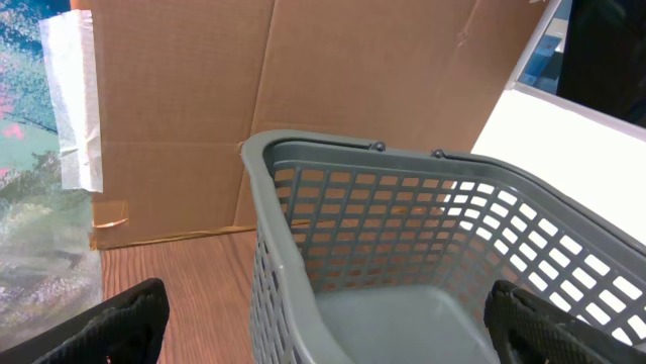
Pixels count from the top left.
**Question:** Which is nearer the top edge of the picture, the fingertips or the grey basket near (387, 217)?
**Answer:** the grey basket near (387, 217)

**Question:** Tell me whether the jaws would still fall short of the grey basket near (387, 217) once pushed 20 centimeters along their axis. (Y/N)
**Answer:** Y

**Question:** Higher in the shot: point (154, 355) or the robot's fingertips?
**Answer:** the robot's fingertips

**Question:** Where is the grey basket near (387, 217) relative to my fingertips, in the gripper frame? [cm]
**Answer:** right: 8.4, then down: 16.9, then forward: 31.1

